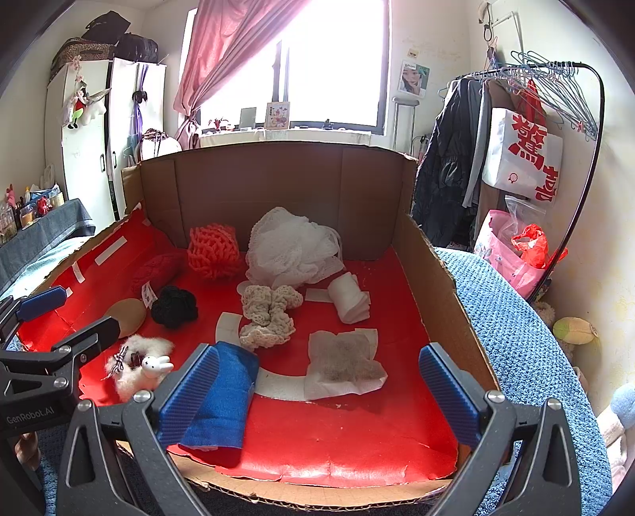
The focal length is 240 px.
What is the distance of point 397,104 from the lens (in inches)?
52.60

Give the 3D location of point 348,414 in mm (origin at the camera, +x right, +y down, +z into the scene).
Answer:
(19, 88, 135)

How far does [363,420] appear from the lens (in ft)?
0.428

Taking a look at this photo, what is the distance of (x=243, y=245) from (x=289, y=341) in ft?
0.531

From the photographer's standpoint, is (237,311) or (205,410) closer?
(205,410)

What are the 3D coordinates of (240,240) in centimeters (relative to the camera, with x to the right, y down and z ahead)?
(-9.9, -4.4, 29.6)

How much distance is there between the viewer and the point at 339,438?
121mm

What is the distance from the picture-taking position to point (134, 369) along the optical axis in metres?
0.125

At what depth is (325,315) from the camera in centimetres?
21.6

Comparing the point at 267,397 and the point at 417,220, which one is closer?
the point at 267,397

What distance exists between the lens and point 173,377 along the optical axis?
76 mm

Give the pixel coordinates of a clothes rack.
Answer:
[601, 109]

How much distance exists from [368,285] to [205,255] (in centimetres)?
16.8

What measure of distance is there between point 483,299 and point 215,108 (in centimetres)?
220.5

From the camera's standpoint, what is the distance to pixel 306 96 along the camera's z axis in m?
1.490

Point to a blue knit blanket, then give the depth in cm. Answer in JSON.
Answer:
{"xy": [516, 341], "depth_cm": 18.3}

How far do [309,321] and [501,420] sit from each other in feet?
0.567

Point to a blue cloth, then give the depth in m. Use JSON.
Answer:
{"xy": [222, 401], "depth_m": 0.121}

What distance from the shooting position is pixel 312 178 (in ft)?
0.819

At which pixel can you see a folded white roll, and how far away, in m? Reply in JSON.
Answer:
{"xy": [349, 300], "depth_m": 0.209}

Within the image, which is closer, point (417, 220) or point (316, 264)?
point (316, 264)
